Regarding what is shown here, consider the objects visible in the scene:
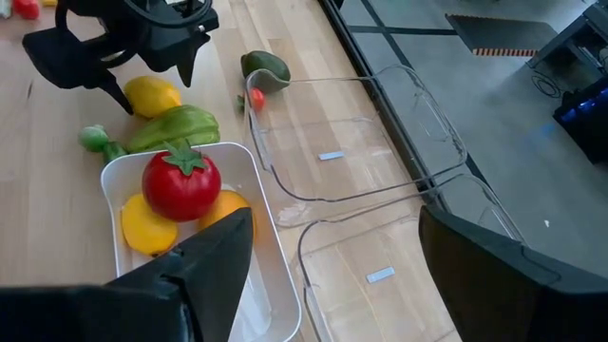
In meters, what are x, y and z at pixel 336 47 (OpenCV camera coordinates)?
(0.064, -0.241, 0.593)

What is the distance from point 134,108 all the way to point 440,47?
2633mm

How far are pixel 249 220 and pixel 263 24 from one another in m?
0.548

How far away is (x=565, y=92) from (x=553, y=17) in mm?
1452

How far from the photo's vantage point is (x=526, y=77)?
8.664ft

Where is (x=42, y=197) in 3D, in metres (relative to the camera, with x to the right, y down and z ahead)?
(-0.270, 0.026, 0.315)

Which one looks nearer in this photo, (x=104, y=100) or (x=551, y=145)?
(x=104, y=100)

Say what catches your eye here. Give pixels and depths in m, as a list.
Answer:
- whitish basket (271, 248): 0.298 m
- red tomato (180, 183): 0.261 m

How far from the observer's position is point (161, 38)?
27.8cm

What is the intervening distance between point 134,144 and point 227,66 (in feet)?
0.698

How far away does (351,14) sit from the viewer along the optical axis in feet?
7.610

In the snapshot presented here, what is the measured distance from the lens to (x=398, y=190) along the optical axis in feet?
1.513

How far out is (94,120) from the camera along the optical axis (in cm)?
37.3

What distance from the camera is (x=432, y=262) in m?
0.096

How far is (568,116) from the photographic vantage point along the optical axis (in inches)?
92.12

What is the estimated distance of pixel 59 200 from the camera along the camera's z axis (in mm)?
318

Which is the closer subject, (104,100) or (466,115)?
(104,100)

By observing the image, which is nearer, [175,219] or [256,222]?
[175,219]
